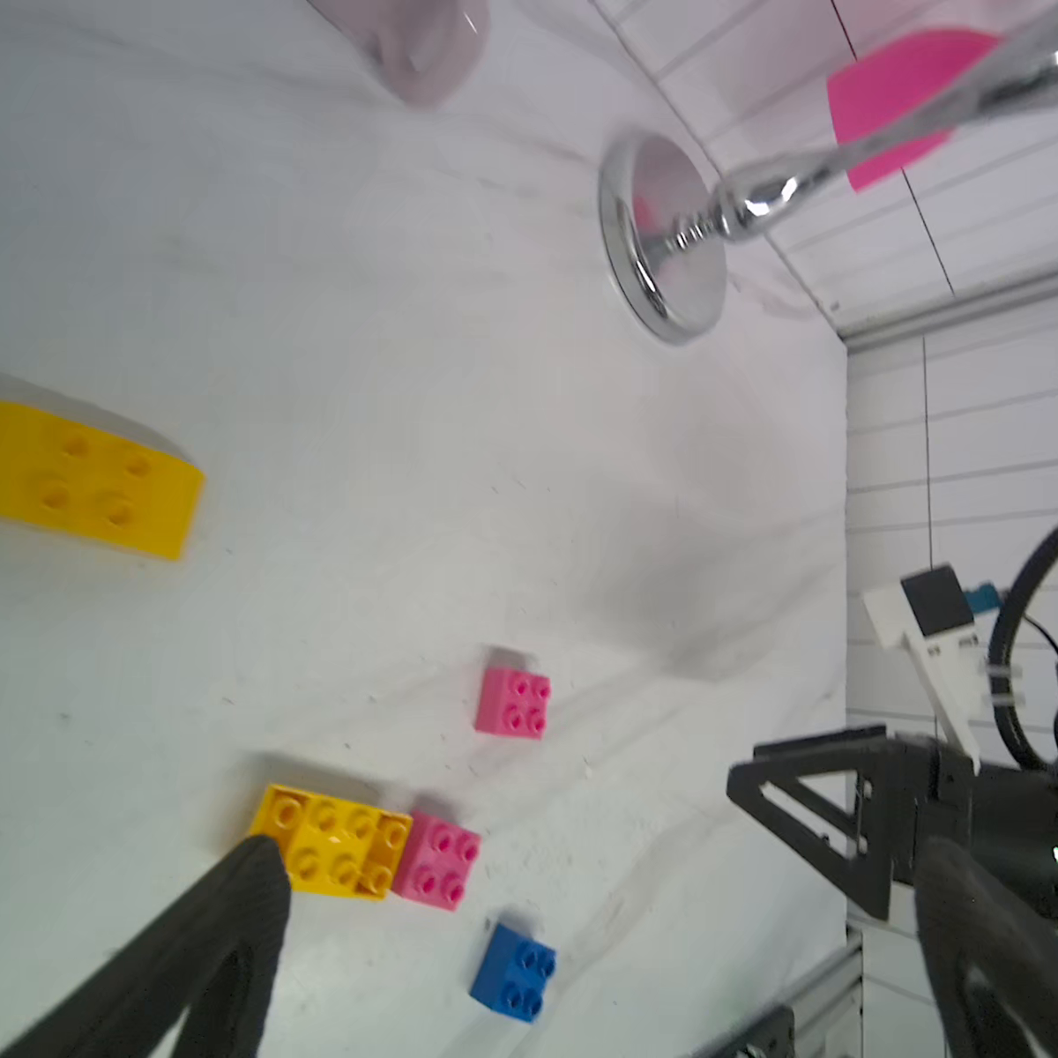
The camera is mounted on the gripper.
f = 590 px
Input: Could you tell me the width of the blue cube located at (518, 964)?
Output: About 0.037 metres
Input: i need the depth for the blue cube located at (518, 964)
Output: About 0.300 metres
